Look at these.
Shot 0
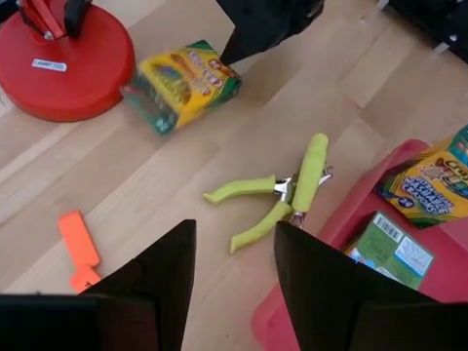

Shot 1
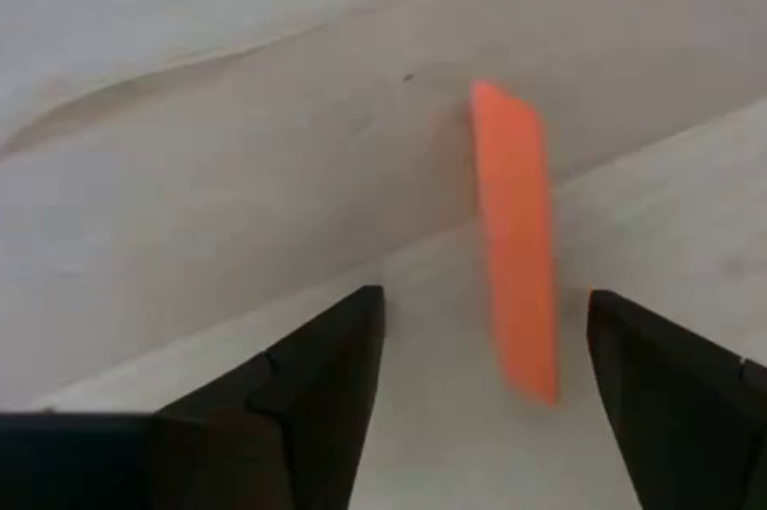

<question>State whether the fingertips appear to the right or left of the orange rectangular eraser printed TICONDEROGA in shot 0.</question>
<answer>right</answer>
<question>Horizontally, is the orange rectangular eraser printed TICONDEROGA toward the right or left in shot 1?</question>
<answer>right</answer>
